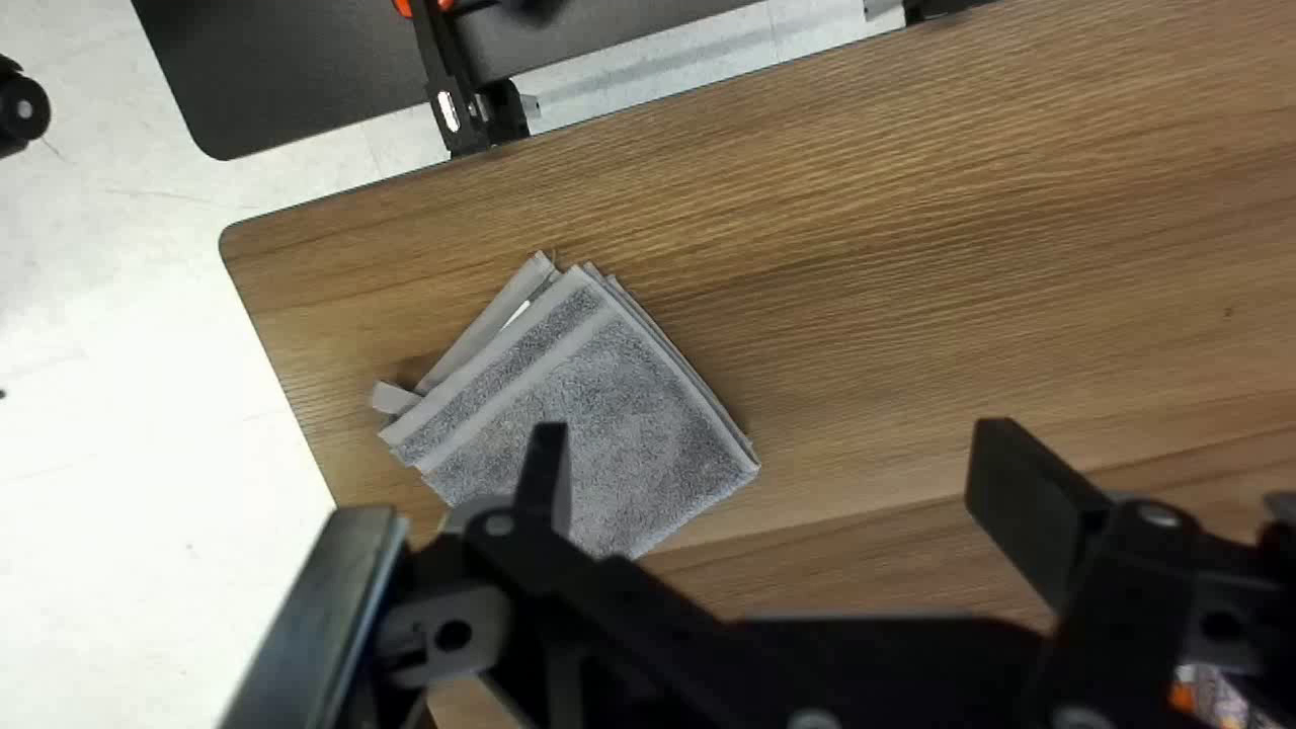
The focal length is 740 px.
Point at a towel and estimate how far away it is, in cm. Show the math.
Position in the image: (582, 366)
Edge pixels: (477, 327), (651, 546)
Apparent size = √((651 − 477)² + (546 − 327)²) = 280 px
Actual size ≈ 17.2 cm
Distance = focal length × actual size ÷ apparent size = 740 × 17.2 ÷ 280 = 45.5 cm
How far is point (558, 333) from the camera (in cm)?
44.0
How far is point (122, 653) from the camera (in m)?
1.429
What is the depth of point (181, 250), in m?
1.142
